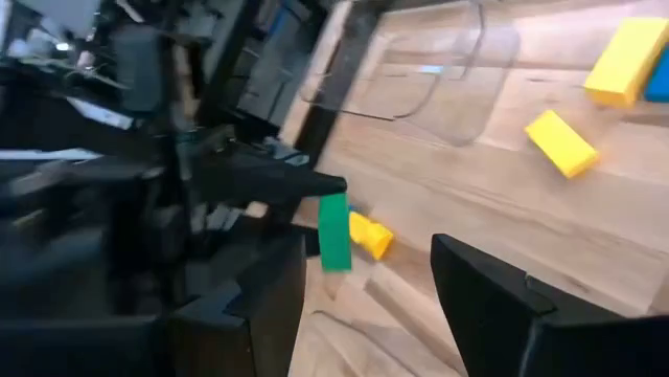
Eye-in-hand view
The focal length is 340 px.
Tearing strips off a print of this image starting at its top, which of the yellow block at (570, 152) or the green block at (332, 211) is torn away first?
The yellow block.
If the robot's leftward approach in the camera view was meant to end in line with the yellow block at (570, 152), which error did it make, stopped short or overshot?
Overshot.
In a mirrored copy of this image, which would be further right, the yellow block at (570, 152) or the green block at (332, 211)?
The green block.
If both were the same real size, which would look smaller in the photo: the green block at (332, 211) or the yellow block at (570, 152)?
The yellow block.
